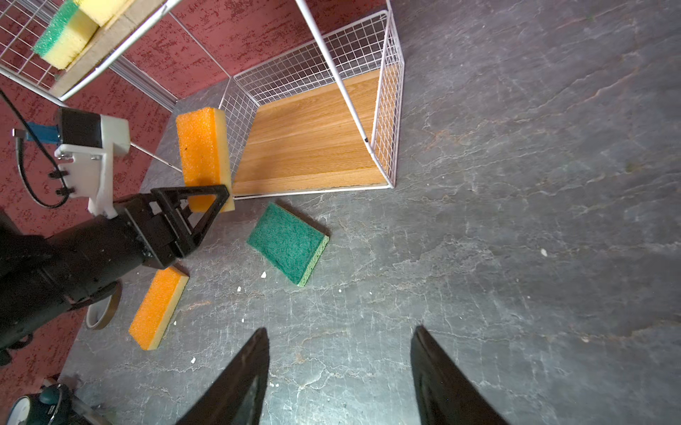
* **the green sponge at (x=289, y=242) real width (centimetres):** 6.7
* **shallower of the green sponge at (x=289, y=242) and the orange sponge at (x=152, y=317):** green sponge
